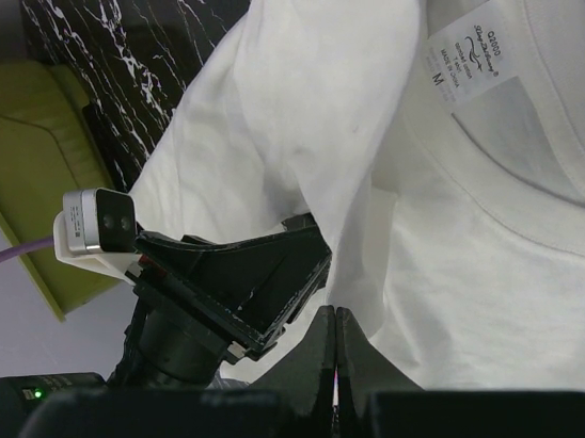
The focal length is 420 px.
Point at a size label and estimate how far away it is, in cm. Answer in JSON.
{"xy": [468, 61], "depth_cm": 16.1}
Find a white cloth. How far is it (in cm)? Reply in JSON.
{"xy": [505, 260], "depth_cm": 20.4}
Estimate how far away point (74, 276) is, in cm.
62.2
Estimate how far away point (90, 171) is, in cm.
59.5
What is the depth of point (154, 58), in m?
0.376
